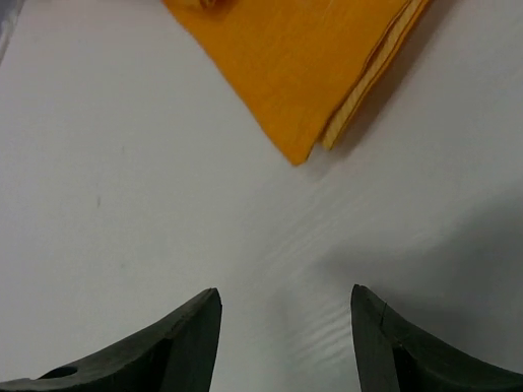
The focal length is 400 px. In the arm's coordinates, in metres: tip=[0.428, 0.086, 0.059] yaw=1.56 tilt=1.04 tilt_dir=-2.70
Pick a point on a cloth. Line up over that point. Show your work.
Cloth: pixel (307, 60)
Where the gripper would land: (330, 291)
Error right in the image ~ -0.003 m
Error up in the image ~ 0.098 m
Image right, in the arm's axes = (cos(yaw), sin(yaw)) = (cos(1.56), sin(1.56)) = (0.011, 1.000)
Image up, in the arm's axes = (-sin(yaw), cos(yaw)) = (-1.000, 0.011)
Move = error right * image right + error up * image up = -0.003 * (0.011, 1.000) + 0.098 * (-1.000, 0.011) = (-0.098, -0.002) m
Target = tip + move = (0.428, 0.086) + (-0.098, -0.002) = (0.330, 0.084) m
Length of the move = sqrt((-0.098)**2 + (-0.002)**2) = 0.098 m
Lined up before moving (within 0.02 m)? 0.098 >= 0.02, so no
